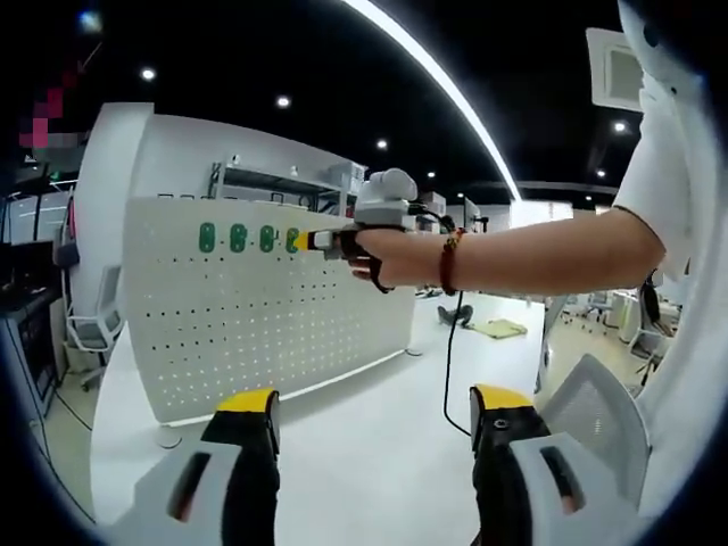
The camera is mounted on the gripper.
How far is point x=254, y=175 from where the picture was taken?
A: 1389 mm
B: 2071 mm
B
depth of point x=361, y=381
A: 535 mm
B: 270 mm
A
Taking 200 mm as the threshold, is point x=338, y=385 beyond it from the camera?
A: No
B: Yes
B
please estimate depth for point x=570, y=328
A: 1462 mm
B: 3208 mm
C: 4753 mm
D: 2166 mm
B
